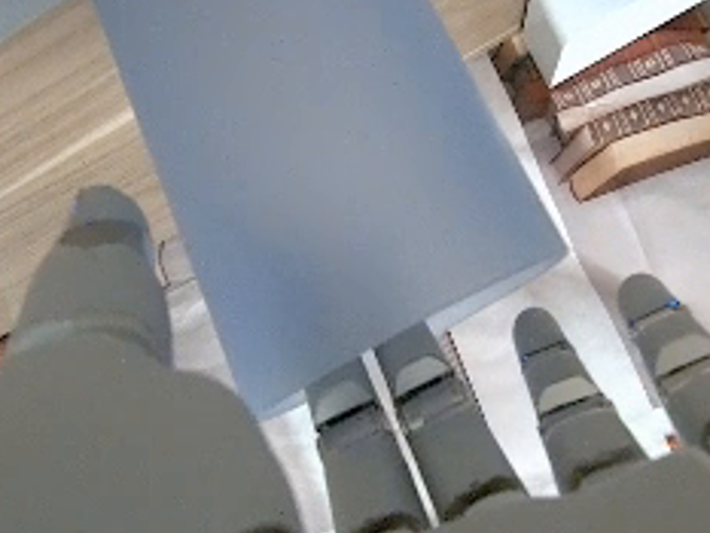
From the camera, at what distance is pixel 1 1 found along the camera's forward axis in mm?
250

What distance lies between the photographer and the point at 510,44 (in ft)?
1.64

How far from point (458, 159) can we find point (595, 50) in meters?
0.37

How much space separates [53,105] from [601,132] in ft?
1.10

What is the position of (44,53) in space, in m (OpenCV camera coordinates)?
(-0.123, -0.077, 0.284)

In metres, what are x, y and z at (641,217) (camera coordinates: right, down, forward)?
(0.195, -0.029, 0.456)

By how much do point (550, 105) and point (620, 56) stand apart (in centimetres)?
5.6

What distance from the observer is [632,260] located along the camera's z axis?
0.46 meters

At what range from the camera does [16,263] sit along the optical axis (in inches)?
17.30

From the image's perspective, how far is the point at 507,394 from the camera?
1.496 ft

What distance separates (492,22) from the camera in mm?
461

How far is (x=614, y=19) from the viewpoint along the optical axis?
1.397 feet

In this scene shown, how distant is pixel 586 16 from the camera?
0.42 metres

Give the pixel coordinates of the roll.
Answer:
[287,71]
